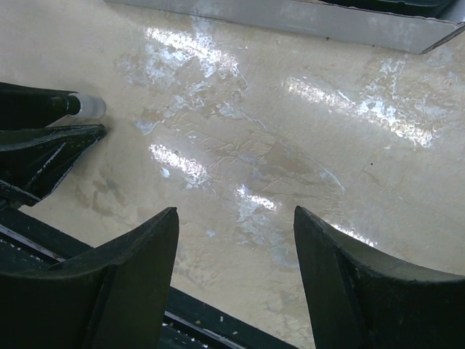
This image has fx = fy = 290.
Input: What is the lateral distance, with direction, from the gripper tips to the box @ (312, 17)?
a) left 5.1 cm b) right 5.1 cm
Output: b) right 5.1 cm
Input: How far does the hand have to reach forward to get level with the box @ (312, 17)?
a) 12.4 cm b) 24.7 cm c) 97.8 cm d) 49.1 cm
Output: a) 12.4 cm
